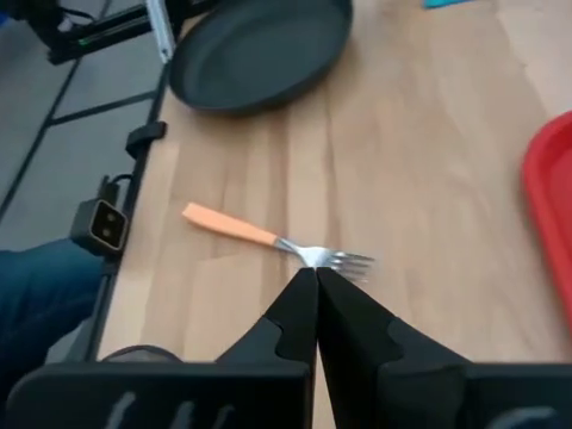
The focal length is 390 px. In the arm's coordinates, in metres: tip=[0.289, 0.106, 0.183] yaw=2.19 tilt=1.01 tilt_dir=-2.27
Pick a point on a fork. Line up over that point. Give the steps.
Fork: at (274, 242)
Spot straight below the gripper: (397, 393)
Offset right in the picture ≈ -0.081 m
Offset up in the picture ≈ 0.124 m
Picture right, in the arm's axes = (cos(yaw), sin(yaw)) = (cos(2.19), sin(2.19)) = (-0.580, 0.814)
Picture up, in the arm's axes = (-sin(yaw), cos(yaw)) = (-0.814, -0.580)
Move = offset right × picture right + offset up × picture up = -0.081 × (-0.580, 0.814) + 0.124 × (-0.814, -0.580) = (-0.054, -0.138) m
Goal = tip + move = (0.289, 0.106) + (-0.054, -0.138) = (0.235, -0.032) m
Length of the move = √((-0.054)² + (-0.138)²) = 0.148 m
Already lined up (within 0.02 m)? 0.148 ≥ 0.02, so no
